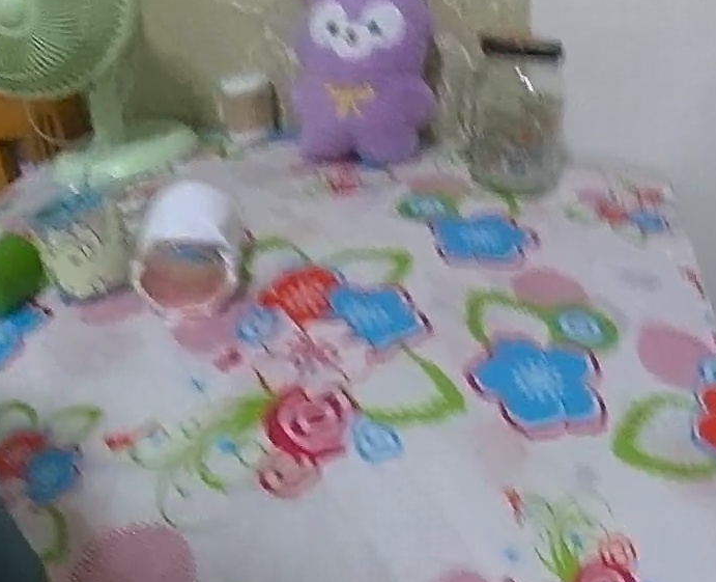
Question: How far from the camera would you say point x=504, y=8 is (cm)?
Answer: About 62.4cm

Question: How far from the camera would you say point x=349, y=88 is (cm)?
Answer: About 60.7cm

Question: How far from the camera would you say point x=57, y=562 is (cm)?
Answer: About 25.0cm

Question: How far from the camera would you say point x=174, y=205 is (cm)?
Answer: About 41.5cm

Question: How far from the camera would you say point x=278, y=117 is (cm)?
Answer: About 75.1cm

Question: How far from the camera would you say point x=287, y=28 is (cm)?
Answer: About 69.4cm

